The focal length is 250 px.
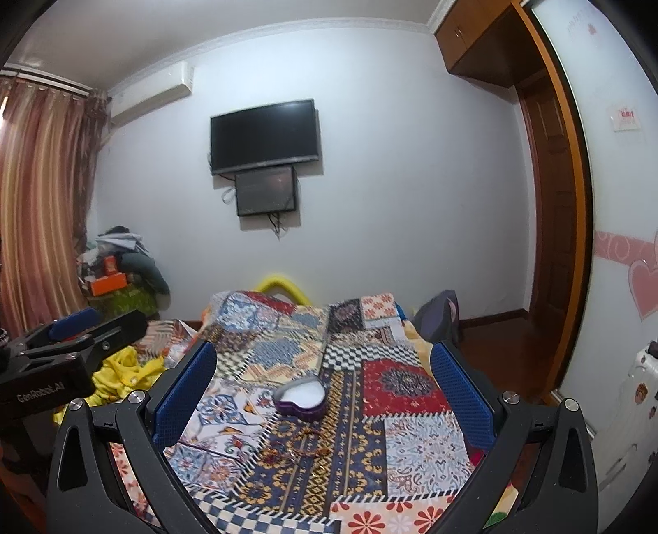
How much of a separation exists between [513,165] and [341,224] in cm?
151.3

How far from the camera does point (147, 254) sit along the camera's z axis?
5.553 feet

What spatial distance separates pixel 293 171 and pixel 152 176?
1.159 meters

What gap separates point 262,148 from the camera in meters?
1.465

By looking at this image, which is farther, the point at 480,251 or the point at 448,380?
the point at 480,251

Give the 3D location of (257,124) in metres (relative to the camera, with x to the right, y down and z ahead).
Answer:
(-0.414, -0.966, 1.429)

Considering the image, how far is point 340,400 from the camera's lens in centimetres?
42.5

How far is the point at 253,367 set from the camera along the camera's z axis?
54.2 centimetres

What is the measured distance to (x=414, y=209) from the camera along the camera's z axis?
1.586 m

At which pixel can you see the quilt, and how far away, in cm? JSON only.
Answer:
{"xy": [415, 448], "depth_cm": 27.5}

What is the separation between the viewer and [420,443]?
0.283 m

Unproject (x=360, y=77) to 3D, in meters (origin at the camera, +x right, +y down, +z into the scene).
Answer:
(0.285, -1.375, 1.392)

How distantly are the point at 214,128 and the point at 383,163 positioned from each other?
3.851 ft

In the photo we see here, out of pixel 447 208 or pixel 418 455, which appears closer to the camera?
pixel 418 455

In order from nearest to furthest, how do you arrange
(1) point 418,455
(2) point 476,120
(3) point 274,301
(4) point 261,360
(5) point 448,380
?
(5) point 448,380 → (1) point 418,455 → (4) point 261,360 → (3) point 274,301 → (2) point 476,120

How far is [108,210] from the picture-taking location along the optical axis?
1641mm

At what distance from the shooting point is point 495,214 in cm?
155.7

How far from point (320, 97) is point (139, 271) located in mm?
1774
